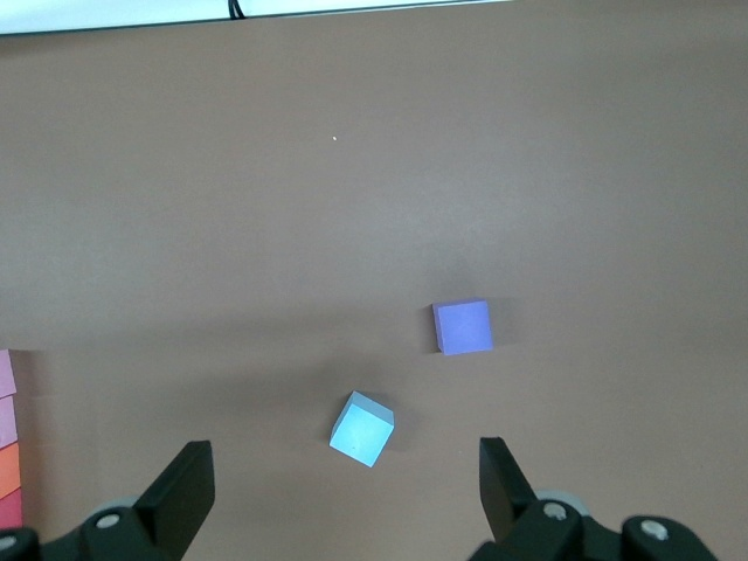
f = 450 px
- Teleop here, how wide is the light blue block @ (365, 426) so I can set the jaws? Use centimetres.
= 6.6
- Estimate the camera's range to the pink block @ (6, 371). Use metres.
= 0.602
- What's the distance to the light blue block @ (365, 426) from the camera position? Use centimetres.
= 55.3
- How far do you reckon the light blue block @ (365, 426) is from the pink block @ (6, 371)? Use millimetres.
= 490
